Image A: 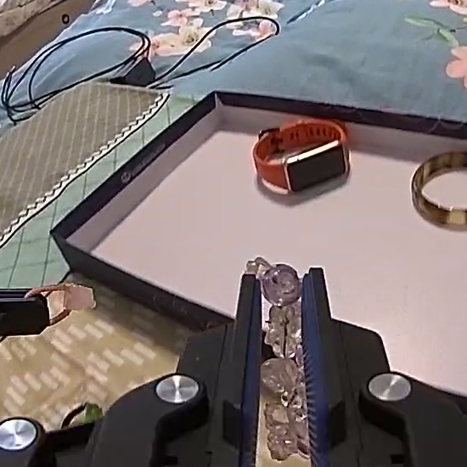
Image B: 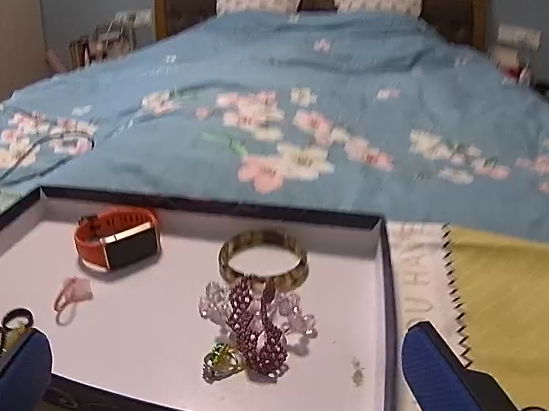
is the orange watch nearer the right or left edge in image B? left
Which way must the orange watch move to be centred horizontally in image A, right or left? left
